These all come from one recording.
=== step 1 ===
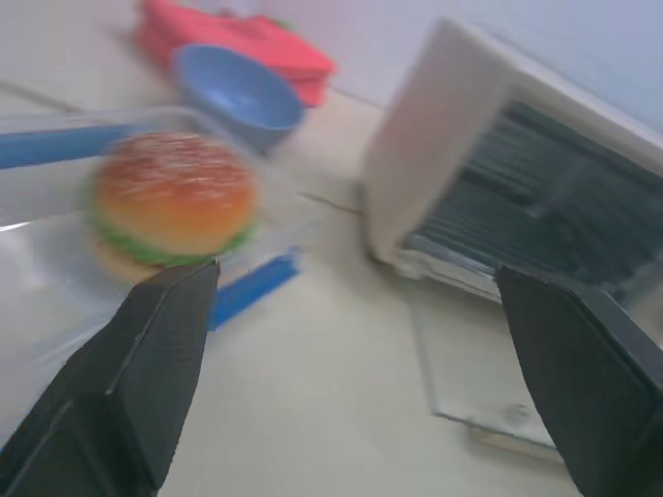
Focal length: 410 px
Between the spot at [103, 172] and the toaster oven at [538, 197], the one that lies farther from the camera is the toaster oven at [538, 197].
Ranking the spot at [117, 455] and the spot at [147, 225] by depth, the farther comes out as the spot at [147, 225].
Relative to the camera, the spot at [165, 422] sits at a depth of 6.9 cm.
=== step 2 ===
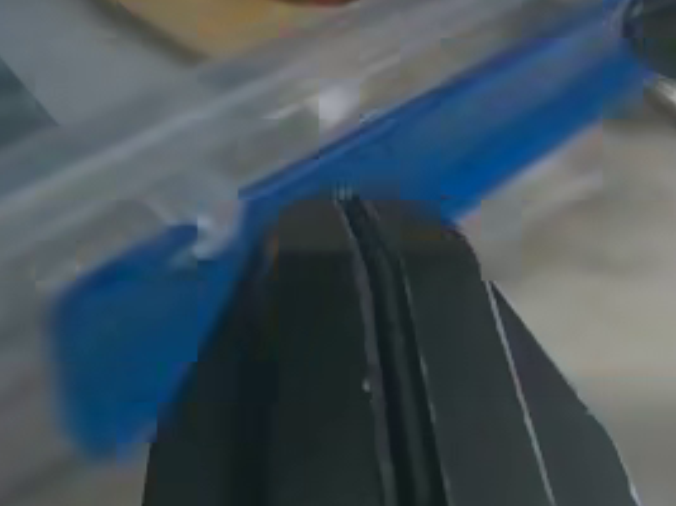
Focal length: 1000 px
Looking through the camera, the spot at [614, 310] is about 24.5 cm away.
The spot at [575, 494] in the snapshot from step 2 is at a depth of 6.5 cm.
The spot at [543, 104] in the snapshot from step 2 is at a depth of 20.2 cm.
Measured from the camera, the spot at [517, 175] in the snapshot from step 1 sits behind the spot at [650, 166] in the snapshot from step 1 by 18.7 cm.
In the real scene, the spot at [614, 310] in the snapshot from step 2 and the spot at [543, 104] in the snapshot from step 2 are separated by 6.5 cm, point to point.
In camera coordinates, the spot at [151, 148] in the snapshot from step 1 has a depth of 22.4 cm.
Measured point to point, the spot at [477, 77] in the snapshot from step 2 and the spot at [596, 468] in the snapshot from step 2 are 11.9 cm apart.
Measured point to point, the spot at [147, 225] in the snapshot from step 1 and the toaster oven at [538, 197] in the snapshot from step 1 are 43.8 cm apart.
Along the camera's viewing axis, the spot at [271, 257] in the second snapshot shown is 8.0 cm out.
